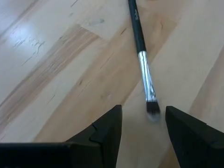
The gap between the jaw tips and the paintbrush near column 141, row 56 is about 47 millimetres.
